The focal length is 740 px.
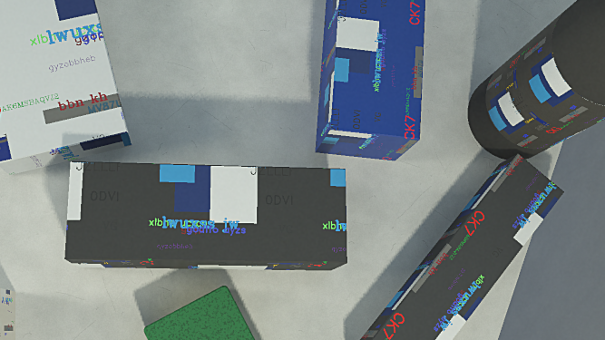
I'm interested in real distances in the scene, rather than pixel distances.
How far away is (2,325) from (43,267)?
6.2cm

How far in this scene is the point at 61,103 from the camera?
54.0cm

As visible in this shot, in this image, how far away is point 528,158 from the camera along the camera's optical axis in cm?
62.6

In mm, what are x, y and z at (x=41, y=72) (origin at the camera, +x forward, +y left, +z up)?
(543, 195, 73)

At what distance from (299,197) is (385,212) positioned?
103 millimetres

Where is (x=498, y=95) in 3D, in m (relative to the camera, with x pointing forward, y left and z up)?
(0.567, -0.148, 0.056)

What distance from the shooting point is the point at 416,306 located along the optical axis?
0.549 m

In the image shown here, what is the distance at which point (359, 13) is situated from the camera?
559mm

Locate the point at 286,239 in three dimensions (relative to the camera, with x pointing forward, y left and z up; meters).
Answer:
(0.517, 0.012, -0.049)

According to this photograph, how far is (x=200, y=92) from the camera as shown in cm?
59.9

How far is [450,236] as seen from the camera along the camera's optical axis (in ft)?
1.880

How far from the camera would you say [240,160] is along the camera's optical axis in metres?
0.592

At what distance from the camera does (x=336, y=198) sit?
0.529 m

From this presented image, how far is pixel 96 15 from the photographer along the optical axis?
0.558 m

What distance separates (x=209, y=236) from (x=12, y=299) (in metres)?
0.159
